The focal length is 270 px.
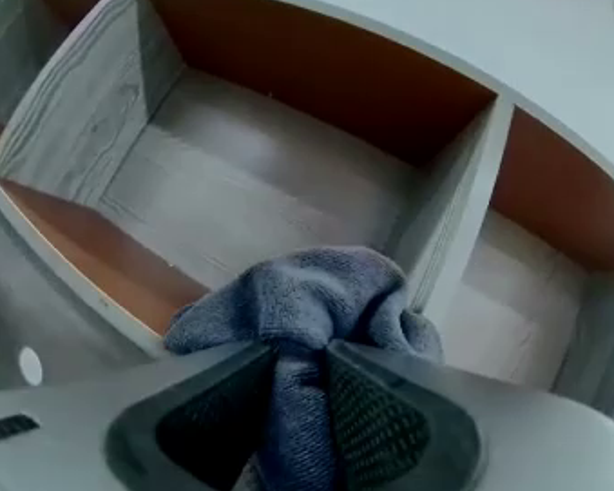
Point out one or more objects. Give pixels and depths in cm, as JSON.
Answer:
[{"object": "cloth", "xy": [303, 298], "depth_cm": 11.1}]

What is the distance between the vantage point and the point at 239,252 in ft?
0.845

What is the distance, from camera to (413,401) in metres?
0.067

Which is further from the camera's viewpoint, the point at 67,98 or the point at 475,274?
the point at 475,274

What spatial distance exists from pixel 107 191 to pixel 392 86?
1.008 ft

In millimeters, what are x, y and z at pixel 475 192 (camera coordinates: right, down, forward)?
(86, -25, 125)

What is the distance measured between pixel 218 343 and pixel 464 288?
0.235 m

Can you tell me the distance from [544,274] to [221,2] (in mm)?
401

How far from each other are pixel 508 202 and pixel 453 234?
160 mm

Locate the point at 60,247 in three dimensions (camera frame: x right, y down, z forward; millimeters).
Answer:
(-148, 5, 132)

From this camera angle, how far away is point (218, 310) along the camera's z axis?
118 mm

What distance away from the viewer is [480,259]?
0.824 feet

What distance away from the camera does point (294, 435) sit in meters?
0.107

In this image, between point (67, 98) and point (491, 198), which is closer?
point (67, 98)

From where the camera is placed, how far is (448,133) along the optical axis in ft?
0.613

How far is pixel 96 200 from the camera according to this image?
0.259 m

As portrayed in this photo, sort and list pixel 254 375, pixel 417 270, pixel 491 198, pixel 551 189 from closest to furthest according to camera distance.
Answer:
pixel 254 375, pixel 417 270, pixel 551 189, pixel 491 198

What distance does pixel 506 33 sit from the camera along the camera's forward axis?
269 mm
